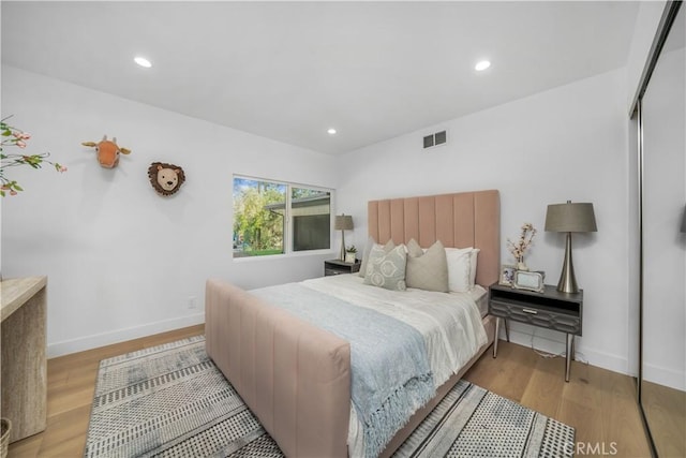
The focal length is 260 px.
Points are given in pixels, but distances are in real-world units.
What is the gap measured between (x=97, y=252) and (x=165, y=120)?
1.57 meters

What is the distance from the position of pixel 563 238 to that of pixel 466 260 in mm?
873

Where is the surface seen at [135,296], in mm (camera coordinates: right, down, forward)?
(-2219, 723, 2738)

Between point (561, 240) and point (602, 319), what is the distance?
727mm

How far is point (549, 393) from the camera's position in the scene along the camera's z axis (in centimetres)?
189

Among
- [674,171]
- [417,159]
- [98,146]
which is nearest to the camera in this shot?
[674,171]

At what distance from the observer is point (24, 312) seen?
1.53 meters

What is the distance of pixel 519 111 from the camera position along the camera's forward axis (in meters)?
2.64

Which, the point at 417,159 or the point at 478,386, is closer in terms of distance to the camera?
the point at 478,386

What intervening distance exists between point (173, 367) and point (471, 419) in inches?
92.7

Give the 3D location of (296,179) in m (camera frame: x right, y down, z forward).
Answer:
(-0.75, -0.79, 4.11)

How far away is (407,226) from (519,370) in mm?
1846

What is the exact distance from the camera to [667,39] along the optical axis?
50.4 inches

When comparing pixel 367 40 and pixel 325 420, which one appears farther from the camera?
pixel 367 40

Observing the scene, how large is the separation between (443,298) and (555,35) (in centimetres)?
208

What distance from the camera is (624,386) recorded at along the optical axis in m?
1.95

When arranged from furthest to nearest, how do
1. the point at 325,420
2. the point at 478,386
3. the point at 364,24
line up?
the point at 478,386 > the point at 364,24 > the point at 325,420

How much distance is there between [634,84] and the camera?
184cm

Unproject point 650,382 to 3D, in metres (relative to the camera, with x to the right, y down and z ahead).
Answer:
(1.87, 0.93, 1.55)

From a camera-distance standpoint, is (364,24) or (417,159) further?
(417,159)

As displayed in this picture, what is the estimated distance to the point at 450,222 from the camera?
3006 millimetres

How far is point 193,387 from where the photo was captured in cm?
194

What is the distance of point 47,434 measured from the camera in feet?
4.98
